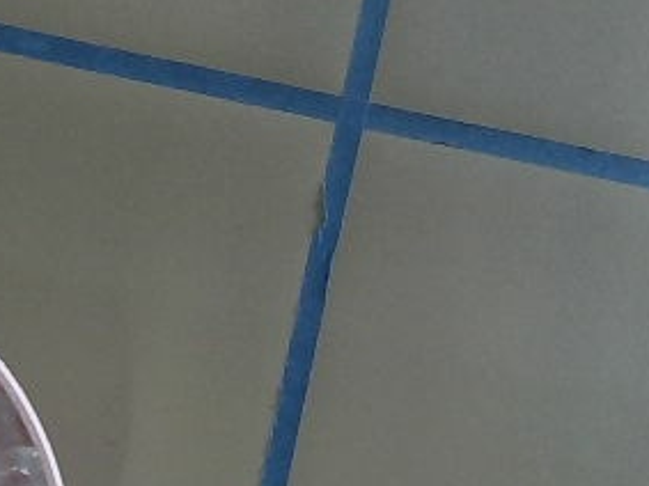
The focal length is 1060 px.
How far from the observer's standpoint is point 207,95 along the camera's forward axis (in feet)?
1.310

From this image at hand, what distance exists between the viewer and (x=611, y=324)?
15.85 inches

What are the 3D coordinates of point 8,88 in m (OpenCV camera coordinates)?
(-0.118, -0.058, 0.394)

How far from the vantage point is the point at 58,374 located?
0.387m

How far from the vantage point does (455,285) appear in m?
0.400

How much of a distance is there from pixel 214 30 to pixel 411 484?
0.185 metres

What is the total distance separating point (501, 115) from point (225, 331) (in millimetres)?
131

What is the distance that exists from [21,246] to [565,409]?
0.212m

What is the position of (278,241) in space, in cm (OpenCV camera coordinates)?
(-1.7, 0.0, 39.7)

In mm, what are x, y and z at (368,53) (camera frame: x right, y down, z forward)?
(16, -70, 404)

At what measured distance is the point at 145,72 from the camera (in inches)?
15.68

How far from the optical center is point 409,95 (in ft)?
1.325

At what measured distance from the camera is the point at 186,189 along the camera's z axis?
0.396 m

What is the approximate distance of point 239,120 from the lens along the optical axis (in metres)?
0.399

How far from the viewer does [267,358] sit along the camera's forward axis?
1.291 ft

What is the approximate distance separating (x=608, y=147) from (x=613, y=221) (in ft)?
0.090

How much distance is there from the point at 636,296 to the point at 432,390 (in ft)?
0.276

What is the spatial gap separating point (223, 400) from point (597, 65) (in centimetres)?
18.8
